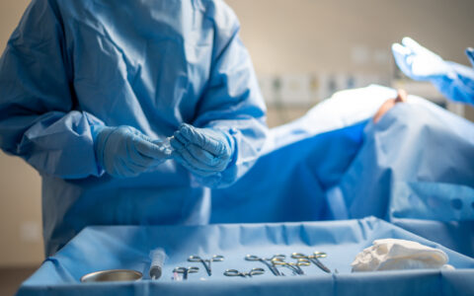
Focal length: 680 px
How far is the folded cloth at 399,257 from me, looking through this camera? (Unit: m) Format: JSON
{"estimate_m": 1.3}
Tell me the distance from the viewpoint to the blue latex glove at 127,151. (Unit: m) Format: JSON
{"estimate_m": 1.6}
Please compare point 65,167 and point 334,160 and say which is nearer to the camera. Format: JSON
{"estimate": "point 65,167"}
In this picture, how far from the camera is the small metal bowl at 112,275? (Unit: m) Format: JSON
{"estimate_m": 1.4}
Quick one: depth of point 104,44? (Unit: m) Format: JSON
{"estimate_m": 1.7}
